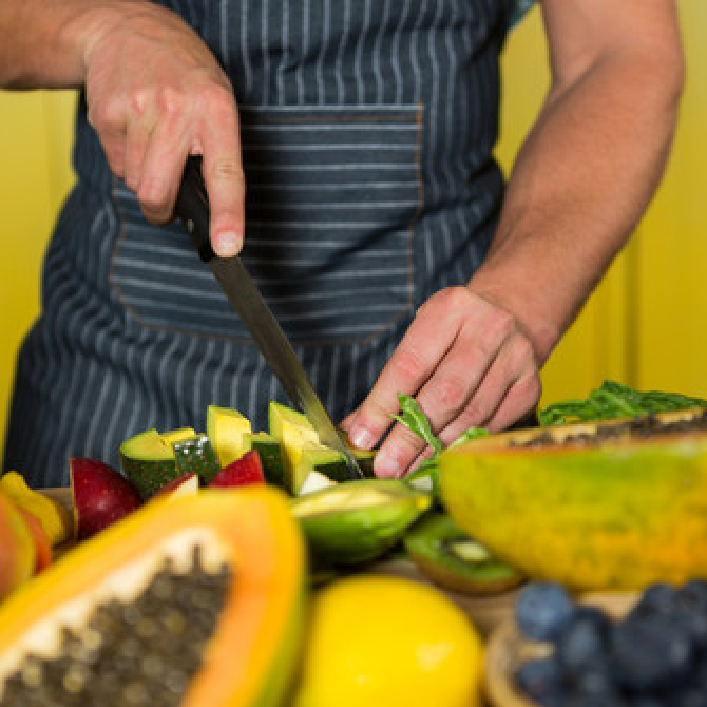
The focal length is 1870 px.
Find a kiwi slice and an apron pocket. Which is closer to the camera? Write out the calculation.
Kiwi slice: at (456, 558), depth ≈ 90.3 cm
Apron pocket: at (296, 228), depth ≈ 138.3 cm
Compare the depths: 90.3 < 138.3
Answer: kiwi slice
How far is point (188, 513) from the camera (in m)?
0.79
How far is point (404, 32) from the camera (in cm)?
140.9
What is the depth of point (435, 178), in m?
1.43
